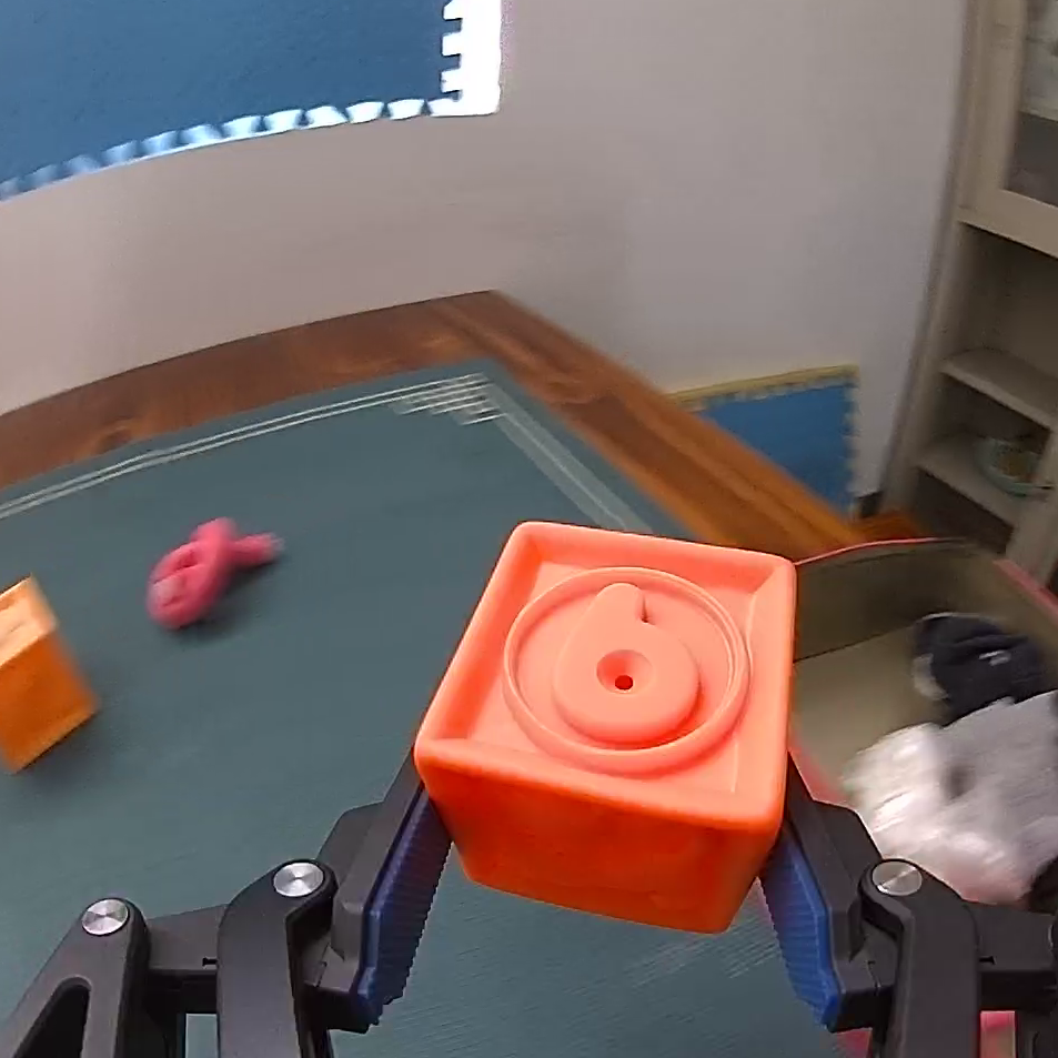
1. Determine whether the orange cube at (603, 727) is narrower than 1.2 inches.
No
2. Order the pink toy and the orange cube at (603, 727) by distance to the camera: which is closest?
The orange cube is closer.
